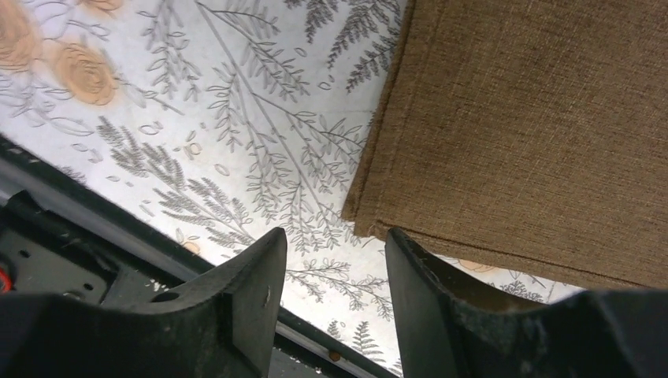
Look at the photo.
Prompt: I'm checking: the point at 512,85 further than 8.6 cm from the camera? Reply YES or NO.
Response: YES

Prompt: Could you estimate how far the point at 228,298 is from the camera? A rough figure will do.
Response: ~7 cm

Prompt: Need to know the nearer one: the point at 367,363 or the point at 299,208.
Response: the point at 299,208

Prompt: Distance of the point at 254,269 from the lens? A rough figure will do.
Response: ~10 cm

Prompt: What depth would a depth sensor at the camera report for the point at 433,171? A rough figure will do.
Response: ~16 cm

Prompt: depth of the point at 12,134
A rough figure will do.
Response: ~17 cm

